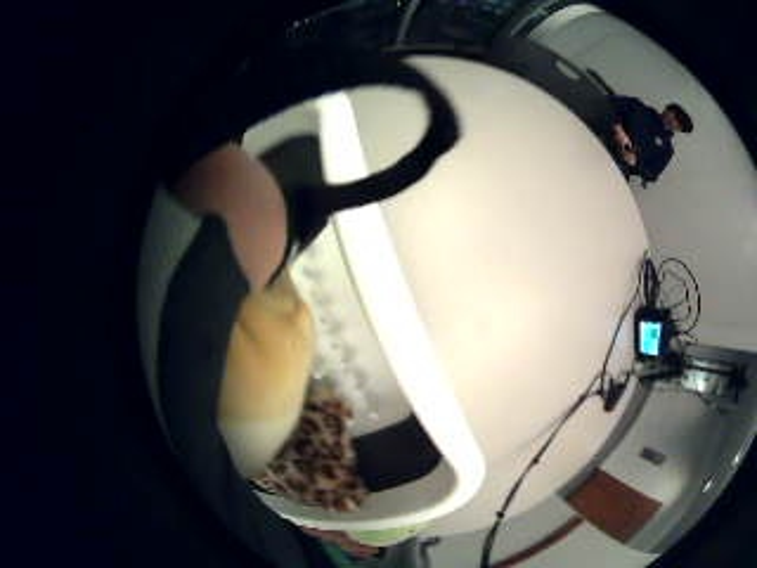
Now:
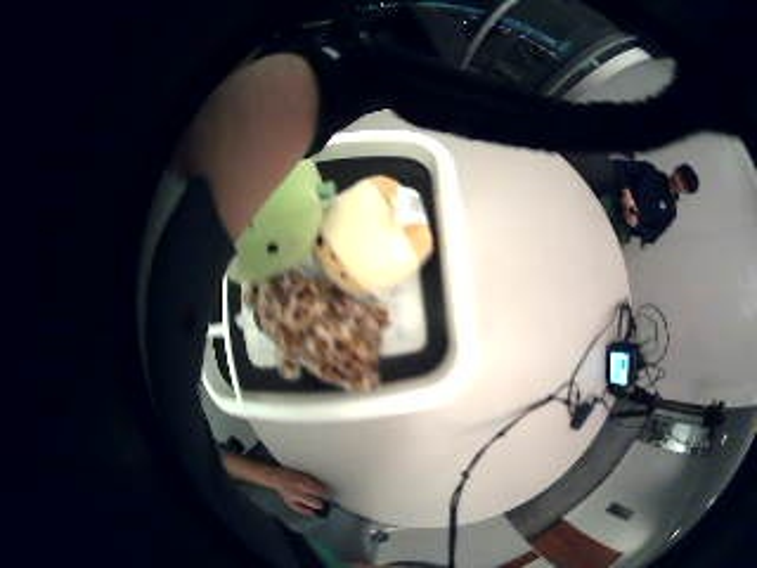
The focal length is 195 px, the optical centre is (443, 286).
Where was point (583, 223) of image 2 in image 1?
[586, 174]
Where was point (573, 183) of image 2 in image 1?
[565, 125]
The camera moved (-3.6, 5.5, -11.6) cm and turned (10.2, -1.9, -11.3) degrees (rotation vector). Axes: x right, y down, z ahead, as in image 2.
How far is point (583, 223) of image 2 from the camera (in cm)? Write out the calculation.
In image 1: (586, 174)
Lens distortion: too large to triangulate
Depth ≈ 43.2 cm
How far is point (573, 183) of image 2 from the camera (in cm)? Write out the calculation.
In image 1: (565, 125)
Lens distortion: too large to triangulate
Depth ≈ 45.6 cm
